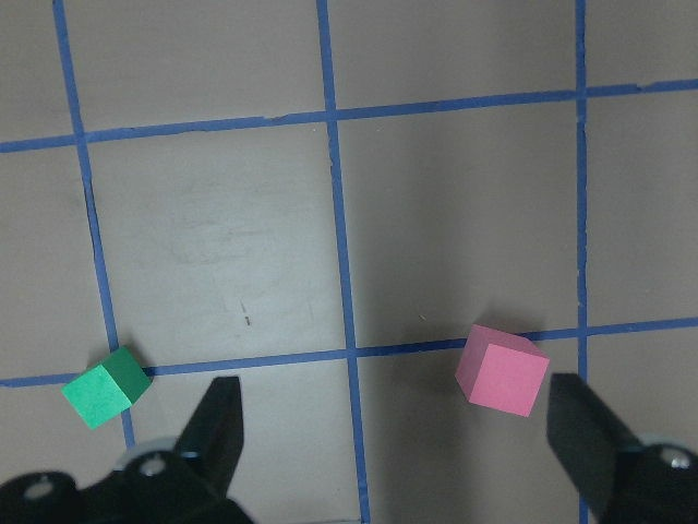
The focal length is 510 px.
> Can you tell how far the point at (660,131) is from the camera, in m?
0.489 metres
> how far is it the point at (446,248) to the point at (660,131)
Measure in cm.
23.4 centimetres
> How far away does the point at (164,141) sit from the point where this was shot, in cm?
48.8 centimetres
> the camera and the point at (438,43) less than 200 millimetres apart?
no
